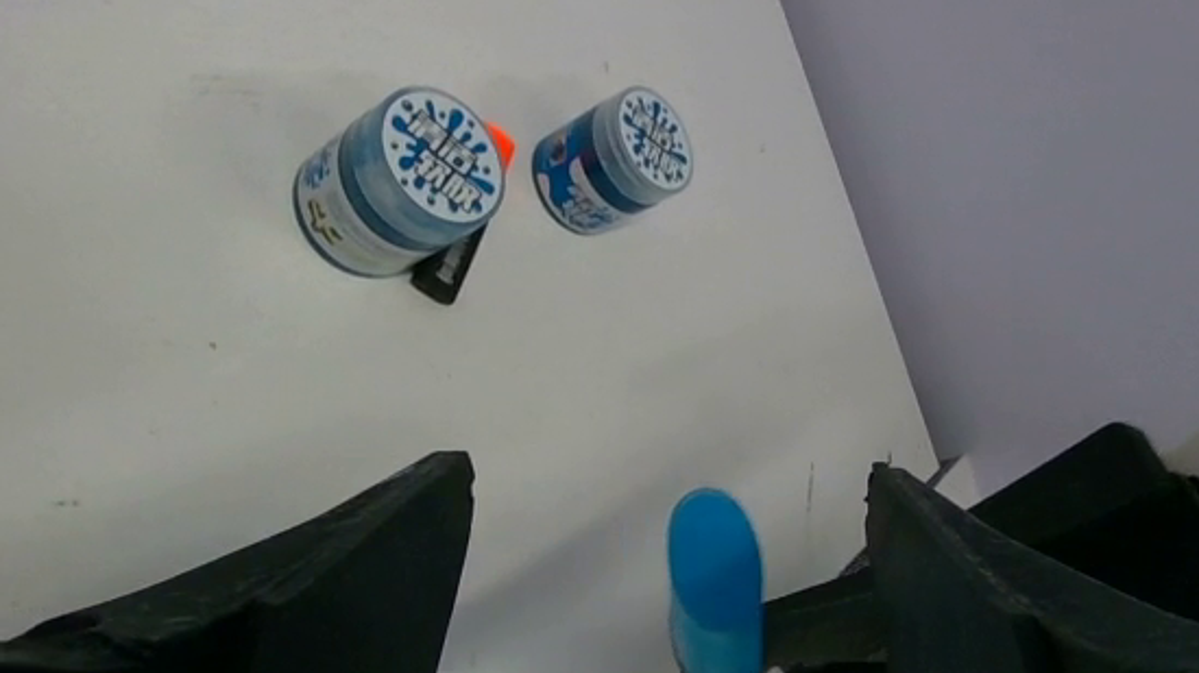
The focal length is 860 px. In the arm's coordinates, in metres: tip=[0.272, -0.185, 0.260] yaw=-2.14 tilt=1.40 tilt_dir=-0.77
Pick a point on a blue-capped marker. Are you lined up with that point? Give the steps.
Blue-capped marker: at (713, 549)
Going straight down, the gripper lands at: (141, 611)
Error right in the picture ~ 0.007 m
Error up in the picture ~ -0.012 m (measured parallel to the ground, though from here the point appears above the landing spot)
Picture right, in the arm's axes = (cos(yaw), sin(yaw)) = (cos(-2.14), sin(-2.14)) = (-0.539, -0.842)
Picture up, in the arm's axes = (-sin(yaw), cos(yaw)) = (0.842, -0.539)
Move = error right * picture right + error up * picture up = 0.007 * (-0.539, -0.842) + (-0.012) * (0.842, -0.539) = (-0.014, 0.001) m
Goal = tip + move = (0.272, -0.185) + (-0.014, 0.001) = (0.258, -0.184) m
Distance to move = sqrt((-0.014)**2 + 0.001**2) = 0.014 m
Lined up (within 0.02 m)? 0.014 < 0.02, so yes
